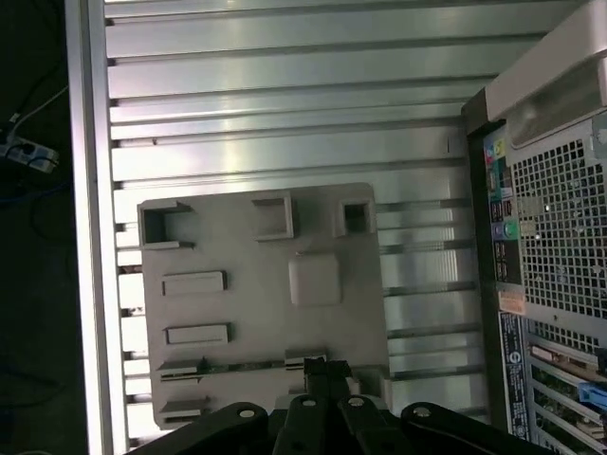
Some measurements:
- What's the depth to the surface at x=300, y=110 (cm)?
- 36 cm
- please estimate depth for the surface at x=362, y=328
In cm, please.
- 35 cm
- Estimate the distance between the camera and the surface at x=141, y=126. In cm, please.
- 35 cm
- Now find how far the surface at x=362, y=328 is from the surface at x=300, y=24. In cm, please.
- 30 cm
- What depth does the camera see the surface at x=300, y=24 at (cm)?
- 36 cm
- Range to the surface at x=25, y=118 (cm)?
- 117 cm
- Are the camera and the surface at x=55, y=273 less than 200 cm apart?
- Yep
